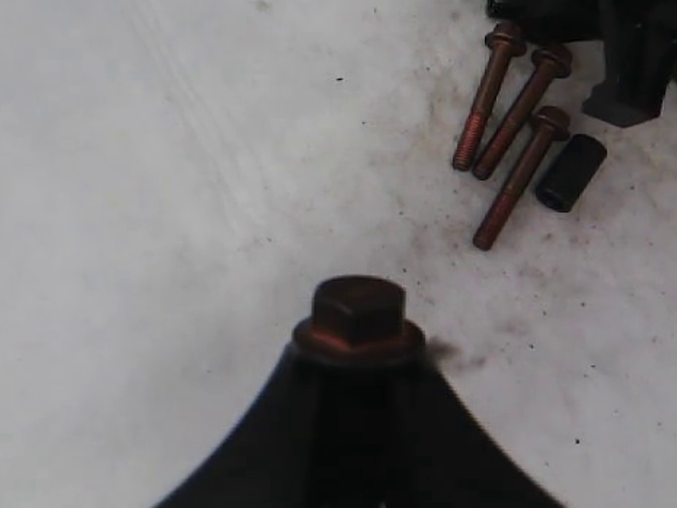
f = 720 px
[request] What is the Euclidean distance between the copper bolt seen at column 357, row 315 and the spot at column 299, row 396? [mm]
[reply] 15 millimeters
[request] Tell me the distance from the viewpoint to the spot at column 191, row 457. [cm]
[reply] 31.0 centimeters
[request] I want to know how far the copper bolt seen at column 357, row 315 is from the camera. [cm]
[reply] 10.4 centimeters
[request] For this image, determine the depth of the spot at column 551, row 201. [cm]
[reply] 32.8 centimeters
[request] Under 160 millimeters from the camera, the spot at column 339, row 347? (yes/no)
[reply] yes
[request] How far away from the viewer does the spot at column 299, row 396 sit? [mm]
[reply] 97 millimeters
